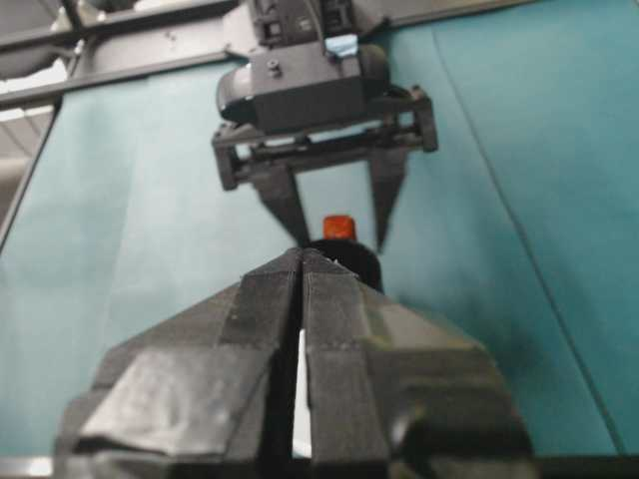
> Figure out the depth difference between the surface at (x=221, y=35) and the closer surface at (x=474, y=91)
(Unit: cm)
19.8 centimeters
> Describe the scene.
A dark two-fingered gripper reaches in from the bottom of the view over a teal surface. Across from it is another black robot gripper with two fingers pointing towards the camera, and a small orange-red block and a round black object lie between the two. Dark metal rails run along the far edge of the surface.
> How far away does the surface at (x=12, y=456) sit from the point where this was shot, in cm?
41.3 centimeters
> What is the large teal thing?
A flat work surface
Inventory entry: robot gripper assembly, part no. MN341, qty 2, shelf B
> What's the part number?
The part number is MN341.
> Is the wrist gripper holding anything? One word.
Unclear
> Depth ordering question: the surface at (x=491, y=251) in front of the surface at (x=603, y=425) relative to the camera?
no
